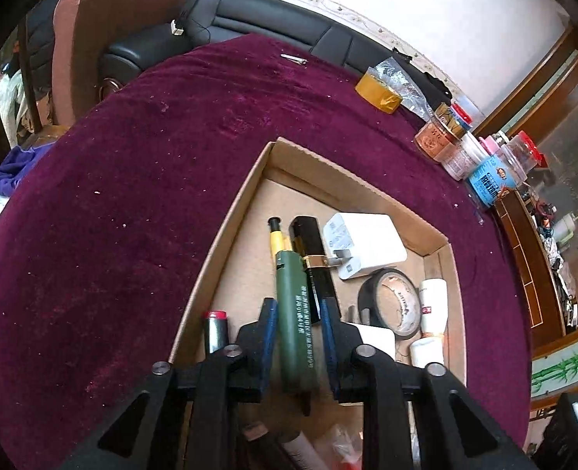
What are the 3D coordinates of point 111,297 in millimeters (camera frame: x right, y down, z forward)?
(-98, 33, 100)

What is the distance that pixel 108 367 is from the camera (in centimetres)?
8.1

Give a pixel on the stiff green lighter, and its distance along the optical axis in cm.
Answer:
(295, 325), 11.3 cm

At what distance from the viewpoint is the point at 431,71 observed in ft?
3.72

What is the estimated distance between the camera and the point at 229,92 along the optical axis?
240 millimetres

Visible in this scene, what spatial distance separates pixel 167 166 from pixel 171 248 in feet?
0.23

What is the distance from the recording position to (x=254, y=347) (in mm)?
82

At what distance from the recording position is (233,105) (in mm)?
229

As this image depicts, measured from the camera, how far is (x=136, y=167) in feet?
0.48

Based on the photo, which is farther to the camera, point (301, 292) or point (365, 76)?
point (365, 76)

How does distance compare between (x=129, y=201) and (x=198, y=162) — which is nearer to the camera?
(x=129, y=201)

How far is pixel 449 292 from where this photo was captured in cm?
18.6

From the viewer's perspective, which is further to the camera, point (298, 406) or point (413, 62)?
point (413, 62)

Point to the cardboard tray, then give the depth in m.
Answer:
[218, 251], 0.117 m

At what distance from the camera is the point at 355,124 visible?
1.098ft

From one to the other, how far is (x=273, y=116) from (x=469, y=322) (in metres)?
0.35

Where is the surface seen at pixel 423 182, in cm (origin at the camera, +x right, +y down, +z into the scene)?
(21.9, -8.8, 33.9)

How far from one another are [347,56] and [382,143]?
1114mm

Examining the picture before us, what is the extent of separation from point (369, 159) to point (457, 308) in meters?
0.21
